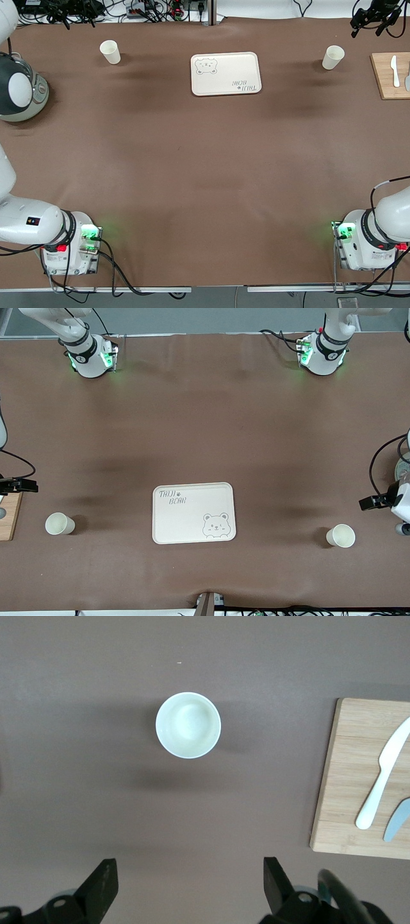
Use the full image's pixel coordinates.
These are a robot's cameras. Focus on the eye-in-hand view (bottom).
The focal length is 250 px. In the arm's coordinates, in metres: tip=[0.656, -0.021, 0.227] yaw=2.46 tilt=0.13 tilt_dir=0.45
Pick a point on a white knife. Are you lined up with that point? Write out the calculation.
White knife: pixel (384, 773)
Spot straight below the gripper: (205, 776)
Gap right in the picture ≈ 0.262 m
Gap up in the picture ≈ 0.008 m
Picture right, in the arm's axes = (cos(yaw), sin(yaw)) = (cos(2.46), sin(2.46)) = (-0.777, 0.630)
Picture up, in the arm's axes = (-sin(yaw), cos(yaw)) = (-0.630, -0.777)
Move = gap right × picture right + gap up × picture up = 0.262 × (-0.777, 0.630) + 0.008 × (-0.630, -0.777) = (-0.209, 0.159) m
Target = tip + move = (0.656, -0.021) + (-0.209, 0.159) = (0.447, 0.138) m
Length of the move = √((-0.209)² + 0.159²) = 0.263 m
Lined up (within 0.02 m)? 0.263 ≥ 0.02, so no
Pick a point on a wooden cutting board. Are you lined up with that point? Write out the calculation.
Wooden cutting board: pixel (358, 777)
Spot straight below the gripper: (205, 776)
Gap right in the picture ≈ 0.226 m
Gap up in the picture ≈ 0.001 m
Picture right, in the arm's axes = (cos(yaw), sin(yaw)) = (cos(2.46), sin(2.46)) = (-0.777, 0.630)
Picture up, in the arm's axes = (-sin(yaw), cos(yaw)) = (-0.630, -0.777)
Move = gap right × picture right + gap up × picture up = 0.226 × (-0.777, 0.630) + 0.001 × (-0.630, -0.777) = (-0.176, 0.142) m
Target = tip + move = (0.656, -0.021) + (-0.176, 0.142) = (0.480, 0.121) m
Length of the move = √((-0.176)² + 0.142²) = 0.226 m
Lined up (within 0.02 m)? 0.226 ≥ 0.02, so no
